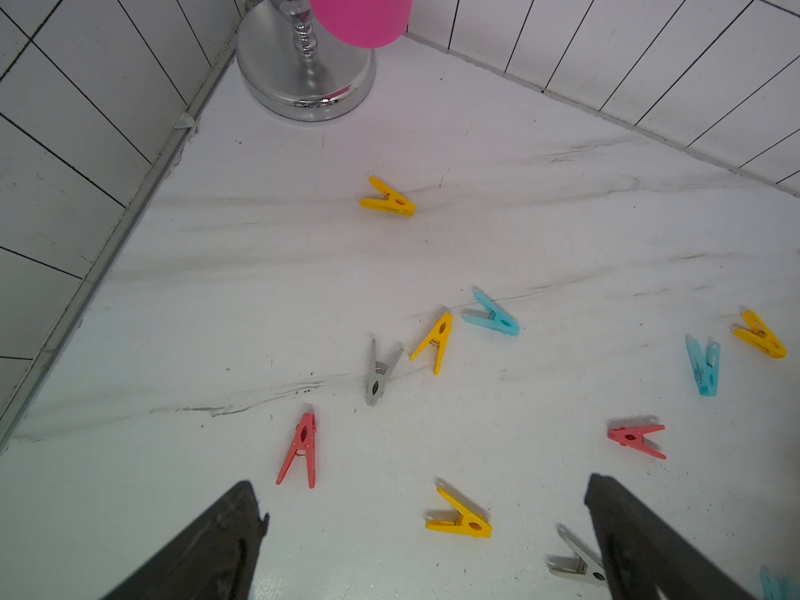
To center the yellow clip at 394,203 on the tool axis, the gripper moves 0.7 inches left and 0.6 inches up.
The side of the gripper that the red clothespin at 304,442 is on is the left.
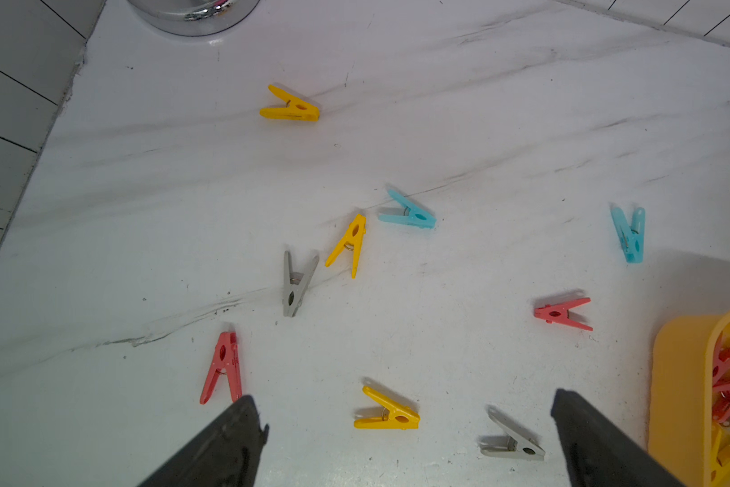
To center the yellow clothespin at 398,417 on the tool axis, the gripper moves 0.1 inches right and 6.6 inches down.
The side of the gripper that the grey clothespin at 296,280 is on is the left.
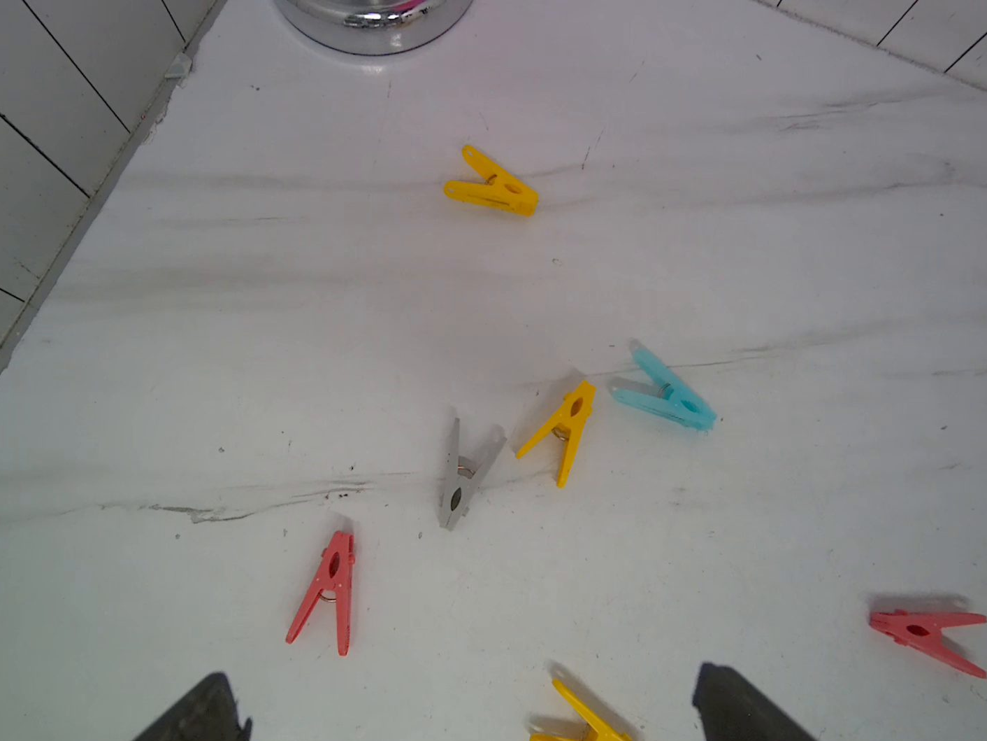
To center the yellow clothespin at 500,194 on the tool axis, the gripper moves 1.2 inches right and 2.9 inches up.
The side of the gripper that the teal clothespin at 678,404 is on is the right.
